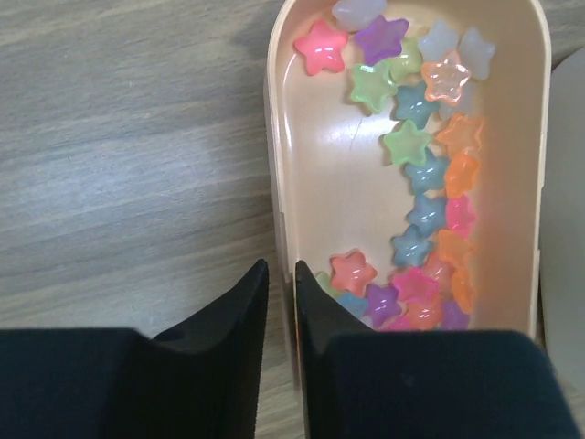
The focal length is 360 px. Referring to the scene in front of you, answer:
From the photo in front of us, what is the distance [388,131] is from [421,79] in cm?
2.6

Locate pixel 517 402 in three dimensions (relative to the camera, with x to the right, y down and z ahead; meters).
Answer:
(0.018, 0.015, 0.029)

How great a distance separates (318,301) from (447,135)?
0.107 m

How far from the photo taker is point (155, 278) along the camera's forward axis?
16.6cm

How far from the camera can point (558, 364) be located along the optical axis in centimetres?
19.0

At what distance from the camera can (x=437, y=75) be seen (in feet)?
0.503

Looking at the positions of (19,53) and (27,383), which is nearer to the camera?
(27,383)

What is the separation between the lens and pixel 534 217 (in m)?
0.150

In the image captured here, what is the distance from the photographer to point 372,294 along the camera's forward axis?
17.2 centimetres

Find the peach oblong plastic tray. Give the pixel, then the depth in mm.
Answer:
(279, 165), 149 mm

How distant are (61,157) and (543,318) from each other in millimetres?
251

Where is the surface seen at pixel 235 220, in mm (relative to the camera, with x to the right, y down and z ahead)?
(-28, -1, 166)

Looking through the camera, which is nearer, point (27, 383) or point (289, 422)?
point (27, 383)

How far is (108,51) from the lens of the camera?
14.5cm

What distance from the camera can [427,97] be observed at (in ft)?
0.512

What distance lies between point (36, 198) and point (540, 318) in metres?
0.261

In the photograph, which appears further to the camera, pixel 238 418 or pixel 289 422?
pixel 289 422

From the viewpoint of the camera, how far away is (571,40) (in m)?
0.172
